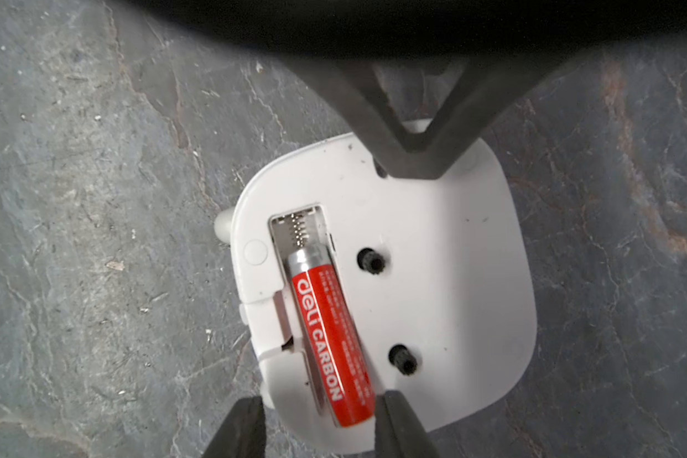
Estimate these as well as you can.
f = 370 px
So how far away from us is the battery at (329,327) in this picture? Somewhere near 10.6cm.
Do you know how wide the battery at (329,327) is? Something like 1.4cm.
